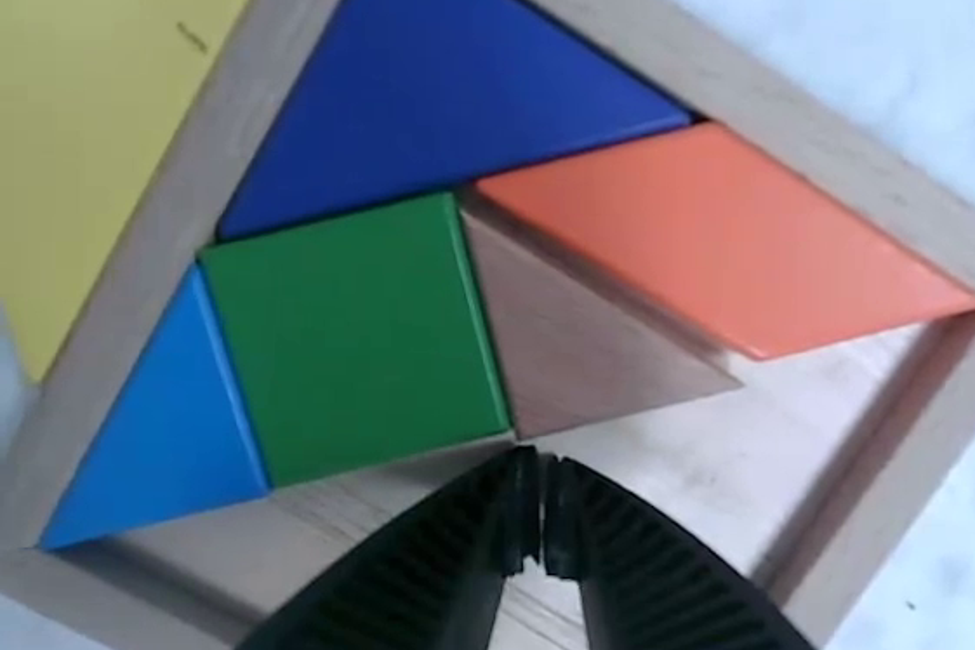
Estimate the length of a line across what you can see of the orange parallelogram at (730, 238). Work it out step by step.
Actual size ≈ 2.6 cm
Endpoints: (680, 319), (777, 164)
Size in pixels = √((777 − 680)² + (319 − 164)²) = 183 px
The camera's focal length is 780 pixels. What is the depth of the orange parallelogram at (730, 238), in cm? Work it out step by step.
Distance from the camera = focal length × actual size ÷ size in pixels = 780 × 2.6 ÷ 183 = 11.1 cm
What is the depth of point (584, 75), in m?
0.108
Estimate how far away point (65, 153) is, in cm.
10.7
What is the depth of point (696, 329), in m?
0.119
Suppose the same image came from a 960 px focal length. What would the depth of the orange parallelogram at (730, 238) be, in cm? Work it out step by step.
Distance from the camera = focal length × actual size ÷ size in pixels = 960 × 2.6 ÷ 183 = 13.6 cm
